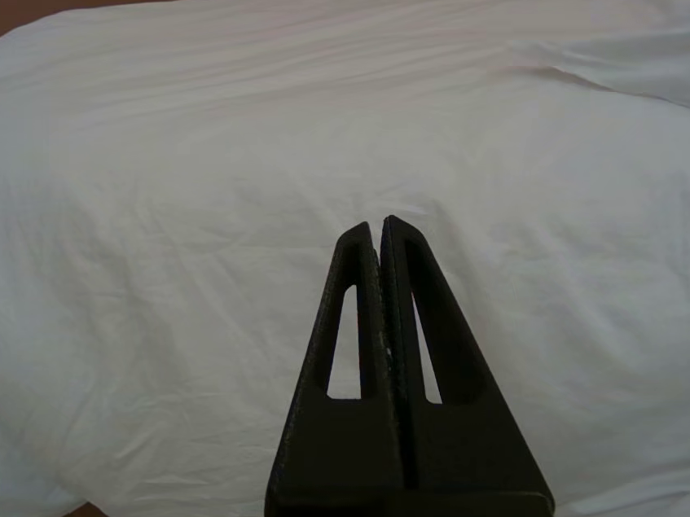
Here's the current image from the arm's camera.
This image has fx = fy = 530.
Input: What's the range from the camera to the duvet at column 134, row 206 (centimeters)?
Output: ~47.0cm
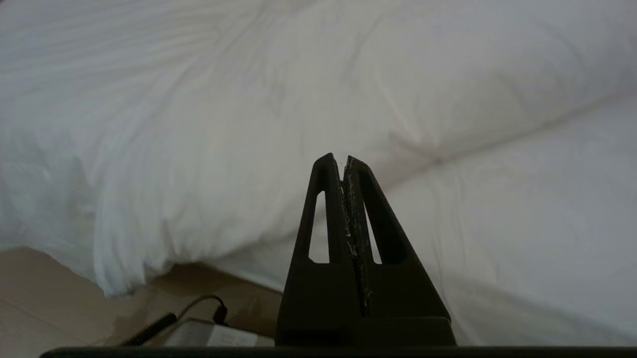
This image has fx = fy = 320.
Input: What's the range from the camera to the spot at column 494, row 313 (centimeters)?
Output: ~37.4cm
